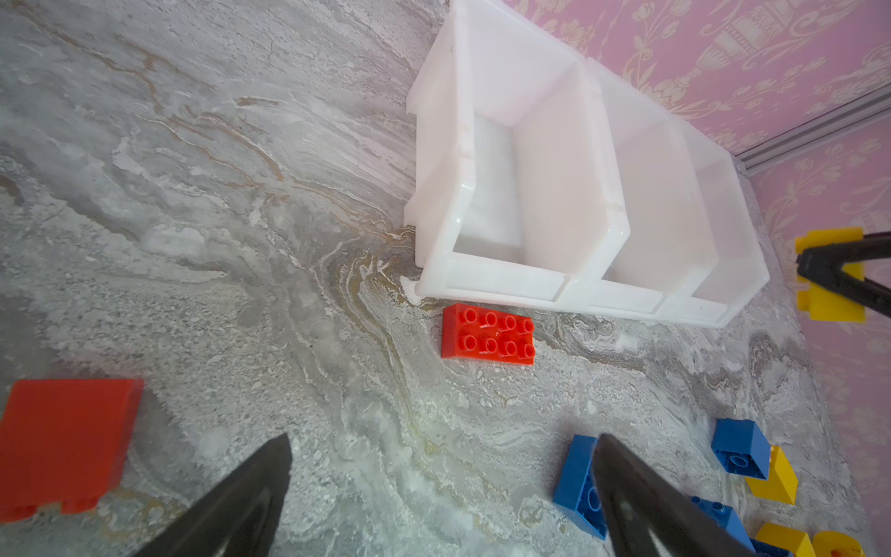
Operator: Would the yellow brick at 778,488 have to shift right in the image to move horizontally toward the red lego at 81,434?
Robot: no
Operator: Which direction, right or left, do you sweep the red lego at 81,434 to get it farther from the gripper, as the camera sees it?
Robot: left
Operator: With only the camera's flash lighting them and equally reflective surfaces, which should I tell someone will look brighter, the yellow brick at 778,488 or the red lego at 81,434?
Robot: the red lego
